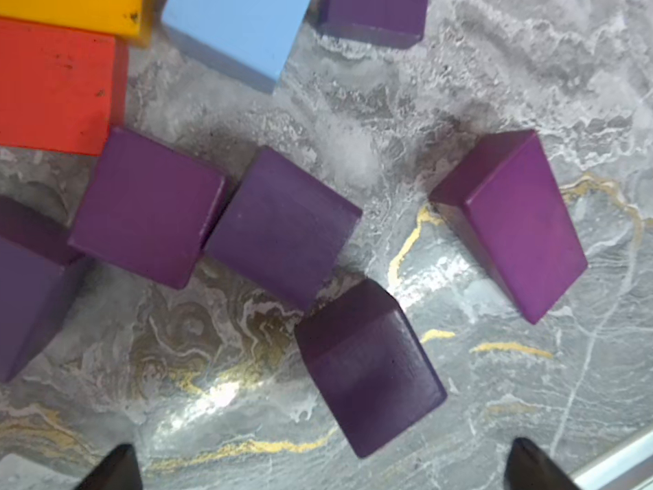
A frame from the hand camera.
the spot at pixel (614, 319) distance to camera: 17cm
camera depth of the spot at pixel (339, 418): 13cm
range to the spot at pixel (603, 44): 16cm
